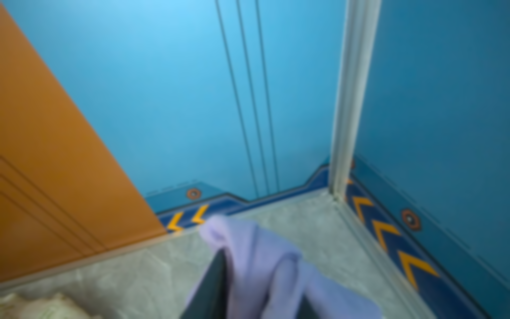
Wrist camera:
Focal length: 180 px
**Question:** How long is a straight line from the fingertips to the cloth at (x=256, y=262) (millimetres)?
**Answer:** 13

